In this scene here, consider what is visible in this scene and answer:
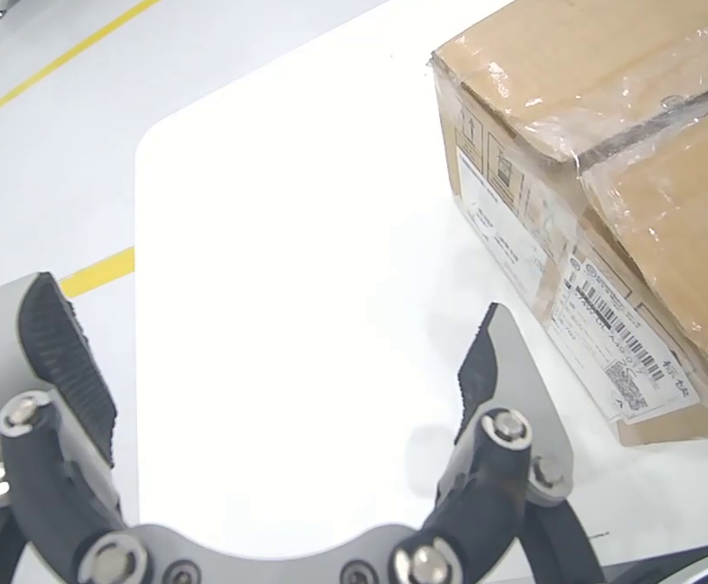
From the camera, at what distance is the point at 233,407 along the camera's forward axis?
388 millimetres

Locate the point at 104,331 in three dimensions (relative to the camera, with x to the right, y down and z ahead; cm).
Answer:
(-78.0, 12.7, 121.3)

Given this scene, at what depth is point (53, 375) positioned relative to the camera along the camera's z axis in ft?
0.266

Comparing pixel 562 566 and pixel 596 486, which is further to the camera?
pixel 596 486

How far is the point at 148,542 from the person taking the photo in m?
0.058

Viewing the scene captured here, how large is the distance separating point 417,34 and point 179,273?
38.3 cm

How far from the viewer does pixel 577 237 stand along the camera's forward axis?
21.6 cm

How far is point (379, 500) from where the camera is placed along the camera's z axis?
335mm

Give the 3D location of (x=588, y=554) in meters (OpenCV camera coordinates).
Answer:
(0.043, 0.048, 0.082)

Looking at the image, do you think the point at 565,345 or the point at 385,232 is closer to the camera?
the point at 565,345

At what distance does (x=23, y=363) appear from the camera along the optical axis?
7.4 centimetres

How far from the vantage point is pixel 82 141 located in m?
1.589

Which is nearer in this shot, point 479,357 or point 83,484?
point 83,484

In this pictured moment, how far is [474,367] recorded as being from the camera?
119mm

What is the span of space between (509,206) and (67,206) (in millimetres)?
1727

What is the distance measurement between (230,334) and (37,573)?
1234mm

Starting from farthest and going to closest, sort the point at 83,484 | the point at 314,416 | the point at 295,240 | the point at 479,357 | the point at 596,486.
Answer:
the point at 295,240 > the point at 314,416 > the point at 596,486 > the point at 479,357 > the point at 83,484

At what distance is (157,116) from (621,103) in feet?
5.465

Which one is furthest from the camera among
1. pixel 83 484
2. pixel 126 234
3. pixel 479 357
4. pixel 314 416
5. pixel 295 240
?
pixel 126 234

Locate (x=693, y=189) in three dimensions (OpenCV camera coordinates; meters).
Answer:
(0.135, -0.041, 0.184)

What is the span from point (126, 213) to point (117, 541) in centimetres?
154.6

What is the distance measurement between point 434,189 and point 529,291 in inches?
5.53

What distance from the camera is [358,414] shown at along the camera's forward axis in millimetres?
362
